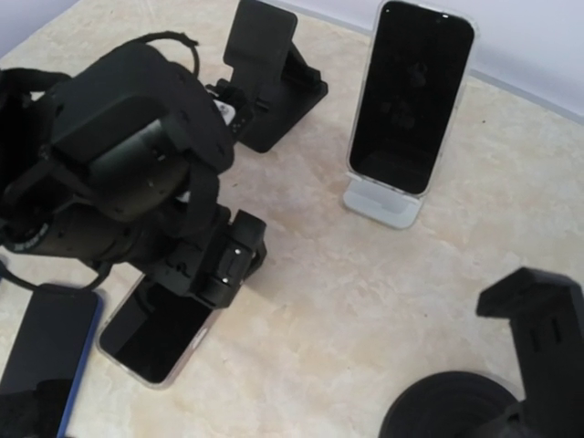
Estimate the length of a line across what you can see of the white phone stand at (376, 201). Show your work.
Physical size: about 6.6 cm
Edge pixels: (345, 191), (416, 215)
Apparent size = sqrt((416 - 345)^2 + (215 - 191)^2) = 75 px
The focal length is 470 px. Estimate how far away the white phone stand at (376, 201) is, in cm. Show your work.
Distance from the camera = focal length * physical size / apparent size = 470 * 6.6 / 75 = 41.4 cm
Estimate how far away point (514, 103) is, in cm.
47.1
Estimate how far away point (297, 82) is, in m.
0.497
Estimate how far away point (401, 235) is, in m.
0.394
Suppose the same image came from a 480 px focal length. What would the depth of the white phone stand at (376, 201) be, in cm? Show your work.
Distance from the camera = focal length * physical size / apparent size = 480 * 6.6 / 75 = 42.2 cm
